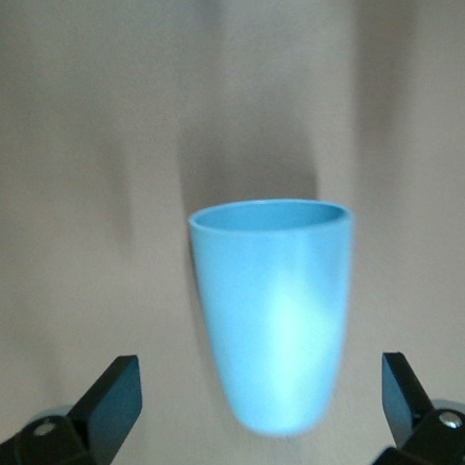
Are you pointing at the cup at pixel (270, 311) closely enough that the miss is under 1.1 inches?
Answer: Yes
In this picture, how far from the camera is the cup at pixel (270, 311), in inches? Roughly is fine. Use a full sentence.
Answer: In this image, the depth of the cup at pixel (270, 311) is roughly 7 inches.
